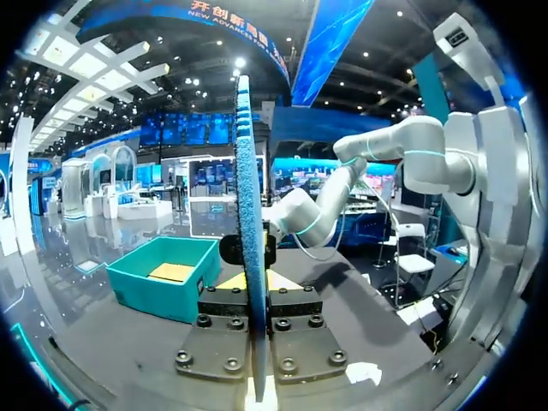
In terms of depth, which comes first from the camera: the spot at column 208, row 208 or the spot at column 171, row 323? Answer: The spot at column 171, row 323 is closest.
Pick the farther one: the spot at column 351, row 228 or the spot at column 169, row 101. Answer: Probably the spot at column 169, row 101.
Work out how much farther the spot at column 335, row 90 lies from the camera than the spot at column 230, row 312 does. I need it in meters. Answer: I'd say 4.42m.
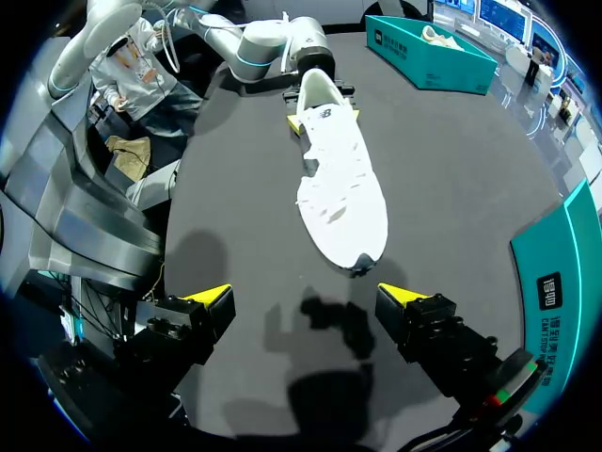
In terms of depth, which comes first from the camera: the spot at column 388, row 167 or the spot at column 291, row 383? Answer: The spot at column 291, row 383 is closest.
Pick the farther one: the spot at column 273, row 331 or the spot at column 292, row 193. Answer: Probably the spot at column 292, row 193.
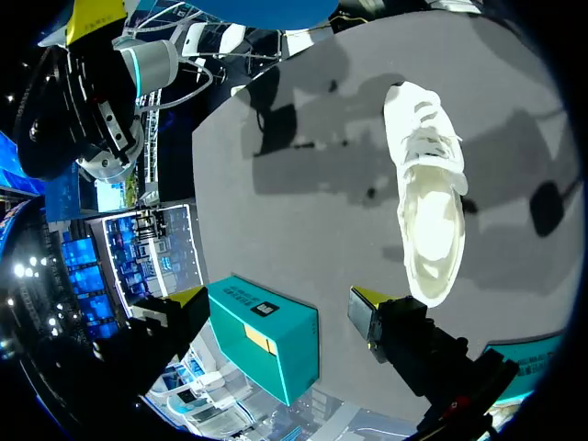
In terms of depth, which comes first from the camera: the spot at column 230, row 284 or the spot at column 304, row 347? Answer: The spot at column 304, row 347 is closest.
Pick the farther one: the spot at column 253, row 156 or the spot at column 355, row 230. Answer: Probably the spot at column 253, row 156.
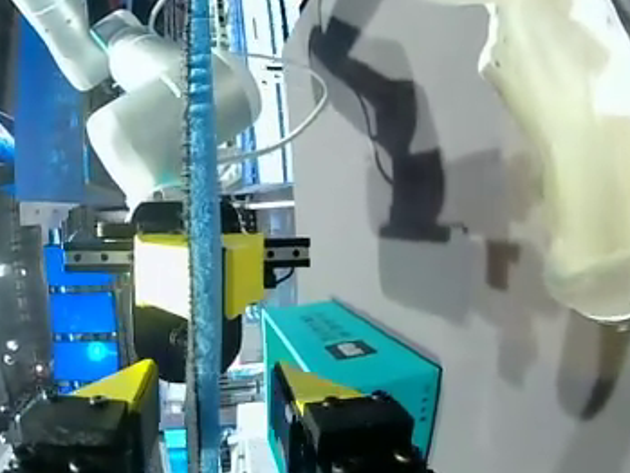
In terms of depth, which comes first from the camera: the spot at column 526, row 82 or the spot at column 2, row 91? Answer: The spot at column 526, row 82 is closest.
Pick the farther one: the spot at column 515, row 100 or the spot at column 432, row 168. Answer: Probably the spot at column 432, row 168.
